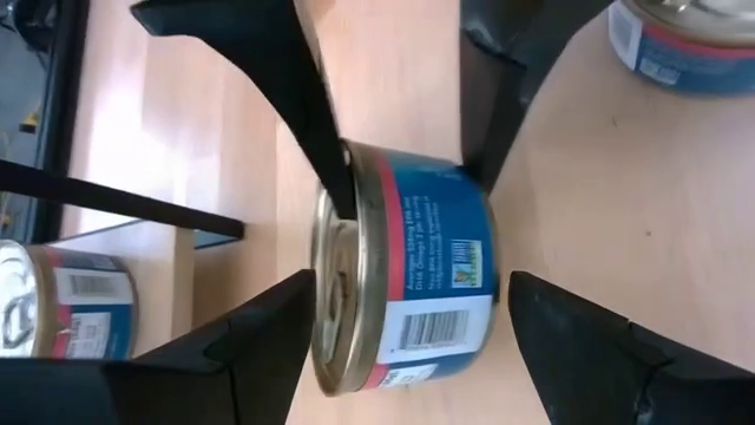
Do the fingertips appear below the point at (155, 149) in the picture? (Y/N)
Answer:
Y.
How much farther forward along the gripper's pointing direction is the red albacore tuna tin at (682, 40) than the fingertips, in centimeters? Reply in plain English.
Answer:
The gripper's remaining advance to be level with the red albacore tuna tin at (682, 40) is 2.9 cm.
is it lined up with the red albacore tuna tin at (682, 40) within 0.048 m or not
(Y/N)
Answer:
N
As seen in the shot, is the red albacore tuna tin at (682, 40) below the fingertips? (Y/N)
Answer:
N.
